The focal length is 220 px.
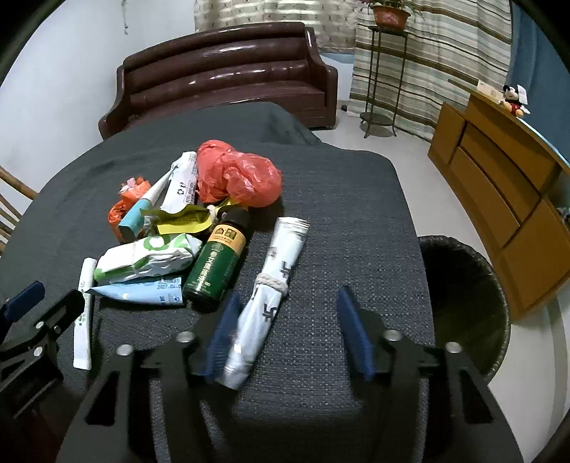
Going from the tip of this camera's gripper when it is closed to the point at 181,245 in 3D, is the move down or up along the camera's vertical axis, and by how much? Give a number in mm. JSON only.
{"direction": "up", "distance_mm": 32}

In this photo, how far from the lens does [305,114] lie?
1.455 metres

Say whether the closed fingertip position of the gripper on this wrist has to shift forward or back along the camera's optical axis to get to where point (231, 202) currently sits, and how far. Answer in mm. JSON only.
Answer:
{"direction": "forward", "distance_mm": 26}

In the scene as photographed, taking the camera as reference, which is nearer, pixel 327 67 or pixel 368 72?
pixel 327 67

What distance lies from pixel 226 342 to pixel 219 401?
41 millimetres

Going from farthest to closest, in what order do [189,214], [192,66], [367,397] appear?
[192,66] → [189,214] → [367,397]

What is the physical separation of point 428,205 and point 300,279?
47.58 inches

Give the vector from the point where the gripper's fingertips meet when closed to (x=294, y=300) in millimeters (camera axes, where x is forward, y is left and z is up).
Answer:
(-6, -2, 1)

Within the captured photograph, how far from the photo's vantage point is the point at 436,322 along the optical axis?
31.0 cm

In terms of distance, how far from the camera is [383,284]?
0.127m

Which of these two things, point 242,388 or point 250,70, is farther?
point 250,70

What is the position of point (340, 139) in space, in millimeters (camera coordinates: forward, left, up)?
(1498, -393, 755)

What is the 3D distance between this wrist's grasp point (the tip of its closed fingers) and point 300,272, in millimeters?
18

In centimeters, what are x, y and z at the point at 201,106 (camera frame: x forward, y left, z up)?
(127.0, 62.2, 95.2)

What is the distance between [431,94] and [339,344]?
2.030 metres

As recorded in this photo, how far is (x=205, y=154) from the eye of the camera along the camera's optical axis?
16.2cm

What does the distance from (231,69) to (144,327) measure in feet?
6.848

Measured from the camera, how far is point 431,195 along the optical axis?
1086 millimetres

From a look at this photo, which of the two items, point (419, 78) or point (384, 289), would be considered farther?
point (419, 78)

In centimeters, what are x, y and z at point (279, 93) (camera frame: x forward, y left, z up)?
(133.1, 6.9, 105.1)

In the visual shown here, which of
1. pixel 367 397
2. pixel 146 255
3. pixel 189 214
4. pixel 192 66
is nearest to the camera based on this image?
pixel 367 397

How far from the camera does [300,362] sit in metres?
0.100

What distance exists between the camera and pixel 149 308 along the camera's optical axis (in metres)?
0.120

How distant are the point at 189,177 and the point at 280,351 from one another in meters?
0.153

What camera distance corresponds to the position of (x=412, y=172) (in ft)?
4.026

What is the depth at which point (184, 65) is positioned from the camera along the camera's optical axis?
1308 mm

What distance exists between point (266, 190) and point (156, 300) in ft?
0.338
